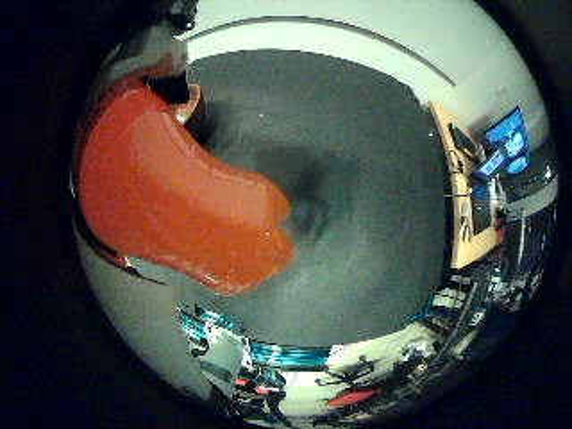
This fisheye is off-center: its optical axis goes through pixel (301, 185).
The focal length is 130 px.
front-most of the spot at (319, 288), the spot at (252, 149)	The spot at (319, 288).
range to the spot at (322, 133)	30.6 centimetres.
depth to the spot at (235, 108)	31.8 centimetres.
Euclidean distance the spot at (320, 270) to the spot at (252, 149)	27.6 centimetres.
additional distance the spot at (304, 81) beyond the spot at (320, 270)	16.7 centimetres.
the spot at (297, 84) distance to camera	36.7 centimetres.
the spot at (322, 133) to the spot at (235, 108) dist	25.1 centimetres.
